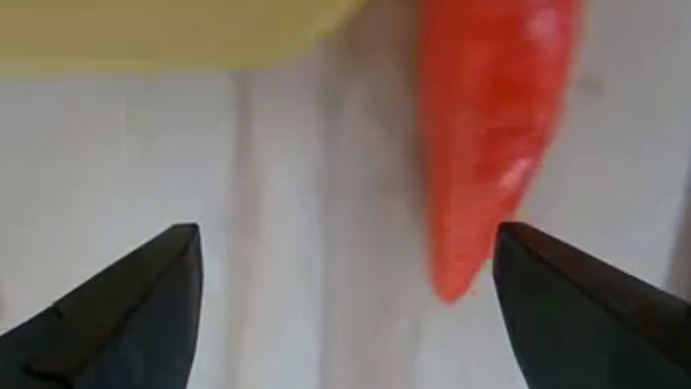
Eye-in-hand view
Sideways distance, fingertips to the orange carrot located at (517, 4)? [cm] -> right 3.0 centimetres
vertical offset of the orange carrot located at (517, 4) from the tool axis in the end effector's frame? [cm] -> up 3.9 centimetres
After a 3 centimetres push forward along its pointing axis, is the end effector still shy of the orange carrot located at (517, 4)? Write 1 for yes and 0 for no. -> 0
